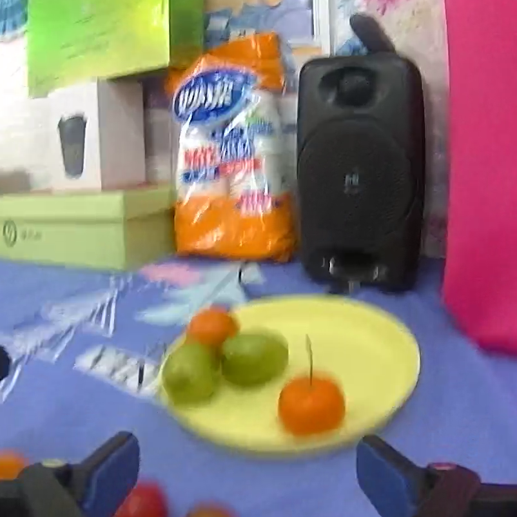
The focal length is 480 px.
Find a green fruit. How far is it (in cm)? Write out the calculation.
Location: (191, 372)
Edge pixels: (159, 377), (219, 367)
Apparent size = sqrt((219 - 159)**2 + (377 - 367)**2) = 61 px
Real size ~ 4.3 cm
Depth = focal length * real size / apparent size = 480 * 4.3 / 61 = 33.8 cm
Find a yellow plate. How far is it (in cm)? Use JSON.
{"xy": [376, 331], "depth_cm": 39.3}
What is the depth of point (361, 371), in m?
0.36
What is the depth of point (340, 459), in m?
0.28
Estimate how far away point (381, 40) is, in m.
0.44
